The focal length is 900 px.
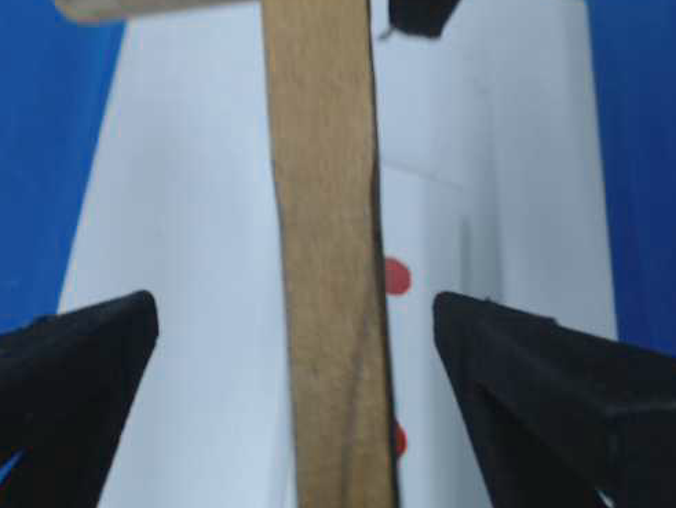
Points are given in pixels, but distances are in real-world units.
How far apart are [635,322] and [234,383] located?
18.4 cm

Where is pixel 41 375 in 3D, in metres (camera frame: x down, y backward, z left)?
(0.014, -0.104, 0.035)

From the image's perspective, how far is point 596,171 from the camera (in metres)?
0.418

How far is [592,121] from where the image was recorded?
43.1 cm

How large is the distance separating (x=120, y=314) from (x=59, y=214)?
0.198 metres

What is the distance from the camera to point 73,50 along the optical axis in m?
0.351

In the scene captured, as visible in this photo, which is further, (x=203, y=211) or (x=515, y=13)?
(x=515, y=13)

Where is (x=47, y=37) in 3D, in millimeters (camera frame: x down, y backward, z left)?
(-85, -349, 114)

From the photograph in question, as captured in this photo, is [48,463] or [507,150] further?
[507,150]

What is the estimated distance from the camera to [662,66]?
18.17 inches

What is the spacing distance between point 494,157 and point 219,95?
4.94 inches

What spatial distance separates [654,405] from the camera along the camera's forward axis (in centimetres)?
8.8

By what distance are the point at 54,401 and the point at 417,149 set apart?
291mm

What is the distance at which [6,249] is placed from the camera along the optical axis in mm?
309

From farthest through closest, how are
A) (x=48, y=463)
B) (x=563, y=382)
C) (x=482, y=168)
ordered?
(x=482, y=168) → (x=48, y=463) → (x=563, y=382)

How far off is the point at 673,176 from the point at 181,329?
254mm

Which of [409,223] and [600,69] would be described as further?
[600,69]

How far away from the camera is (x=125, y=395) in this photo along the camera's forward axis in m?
0.144

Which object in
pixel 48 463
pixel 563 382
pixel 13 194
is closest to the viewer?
pixel 563 382

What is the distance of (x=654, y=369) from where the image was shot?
9.9cm

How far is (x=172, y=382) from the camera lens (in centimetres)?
30.8

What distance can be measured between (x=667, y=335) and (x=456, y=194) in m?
0.117

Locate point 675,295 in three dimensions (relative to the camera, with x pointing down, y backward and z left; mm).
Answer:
(19, -405, -151)
